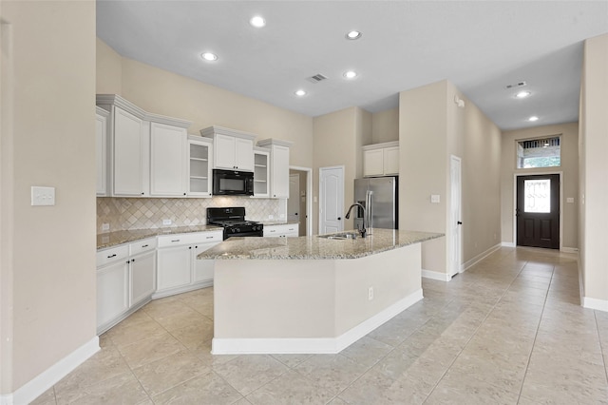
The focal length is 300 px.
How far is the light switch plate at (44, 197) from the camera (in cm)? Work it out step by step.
Edges: (30, 196), (55, 196)
Physical size: about 15.9 cm
Size in pixels = 55 - 30 = 25 px
Depth = focal length * physical size / size in pixels = 300 * 15.9 / 25 = 190.8 cm
